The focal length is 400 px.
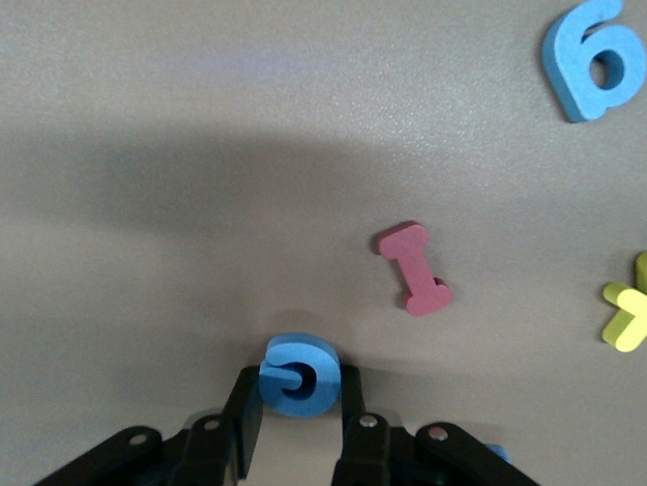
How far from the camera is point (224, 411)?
4.97 inches

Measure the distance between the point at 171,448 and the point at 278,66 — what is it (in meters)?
0.118

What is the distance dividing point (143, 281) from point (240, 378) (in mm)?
50

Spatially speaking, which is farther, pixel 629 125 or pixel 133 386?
pixel 133 386

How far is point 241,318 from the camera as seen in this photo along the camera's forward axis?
0.481 feet

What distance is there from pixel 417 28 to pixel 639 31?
0.223ft

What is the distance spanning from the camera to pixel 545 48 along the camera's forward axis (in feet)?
0.395

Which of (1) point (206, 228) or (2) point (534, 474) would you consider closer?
(1) point (206, 228)

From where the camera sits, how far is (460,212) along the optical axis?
0.445 feet

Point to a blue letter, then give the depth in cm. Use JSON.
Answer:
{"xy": [303, 356], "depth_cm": 14.2}

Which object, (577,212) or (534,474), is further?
(534,474)

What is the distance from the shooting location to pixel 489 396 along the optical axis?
15.2 centimetres

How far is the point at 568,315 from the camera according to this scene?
0.143 meters

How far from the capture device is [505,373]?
15.0 cm

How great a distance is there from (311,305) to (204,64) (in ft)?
0.287

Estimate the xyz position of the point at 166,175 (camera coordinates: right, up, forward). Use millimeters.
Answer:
(-53, 23, 135)

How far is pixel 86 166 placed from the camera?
0.134 meters

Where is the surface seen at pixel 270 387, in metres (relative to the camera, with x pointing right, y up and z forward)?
(-0.019, -0.052, 0.145)
